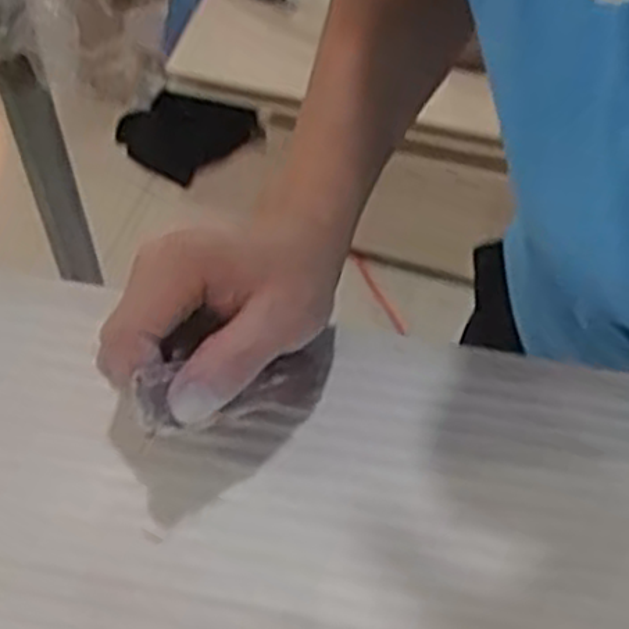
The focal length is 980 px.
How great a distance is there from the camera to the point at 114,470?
449 mm

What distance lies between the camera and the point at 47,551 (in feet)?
1.384

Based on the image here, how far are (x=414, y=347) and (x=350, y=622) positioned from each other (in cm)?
13.6

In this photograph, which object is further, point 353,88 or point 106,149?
point 106,149

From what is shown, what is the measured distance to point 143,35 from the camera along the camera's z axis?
203.5 cm

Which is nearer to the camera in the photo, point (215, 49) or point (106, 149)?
point (215, 49)

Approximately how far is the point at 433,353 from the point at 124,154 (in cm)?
152.7

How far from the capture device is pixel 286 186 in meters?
0.481

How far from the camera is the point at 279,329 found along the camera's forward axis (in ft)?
1.354

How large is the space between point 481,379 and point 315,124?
152 millimetres

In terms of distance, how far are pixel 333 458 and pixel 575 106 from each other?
0.622 ft

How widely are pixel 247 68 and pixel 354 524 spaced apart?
1.192 meters

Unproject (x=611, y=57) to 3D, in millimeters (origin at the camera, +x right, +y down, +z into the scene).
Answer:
(94, -82, 317)

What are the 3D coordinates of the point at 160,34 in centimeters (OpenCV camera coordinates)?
(-32.2, -58.5, 206.6)

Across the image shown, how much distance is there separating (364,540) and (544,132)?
0.616 ft

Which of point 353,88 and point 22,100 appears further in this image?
point 22,100

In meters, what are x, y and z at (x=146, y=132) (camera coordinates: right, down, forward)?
(-0.320, -0.346, 1.876)

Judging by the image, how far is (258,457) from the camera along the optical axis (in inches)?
17.71

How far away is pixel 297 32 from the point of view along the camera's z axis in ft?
5.084

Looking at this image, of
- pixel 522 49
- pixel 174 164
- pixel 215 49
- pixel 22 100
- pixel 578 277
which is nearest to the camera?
pixel 522 49

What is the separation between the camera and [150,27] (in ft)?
6.727

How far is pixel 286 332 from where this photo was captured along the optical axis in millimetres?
415

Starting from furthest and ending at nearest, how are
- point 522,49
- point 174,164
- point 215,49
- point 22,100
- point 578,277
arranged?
1. point 174,164
2. point 215,49
3. point 22,100
4. point 578,277
5. point 522,49
